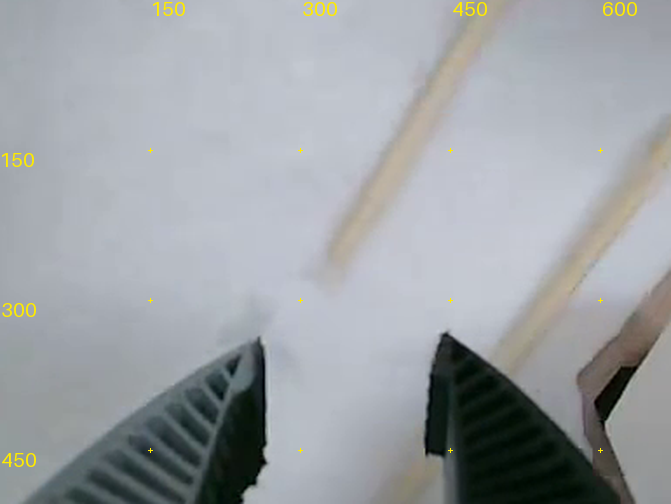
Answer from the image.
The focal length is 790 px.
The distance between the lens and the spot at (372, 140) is 20 cm.
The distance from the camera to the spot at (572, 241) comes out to 21 cm.
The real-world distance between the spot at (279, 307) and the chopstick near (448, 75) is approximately 8 cm.
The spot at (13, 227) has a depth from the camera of 22 cm.
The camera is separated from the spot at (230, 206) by 21 cm.
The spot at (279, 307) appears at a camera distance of 22 cm.
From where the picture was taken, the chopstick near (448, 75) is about 19 cm away.
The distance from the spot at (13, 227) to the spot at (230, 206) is 6 cm.
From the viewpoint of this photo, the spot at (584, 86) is 19 cm away.
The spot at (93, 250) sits 22 cm from the camera.
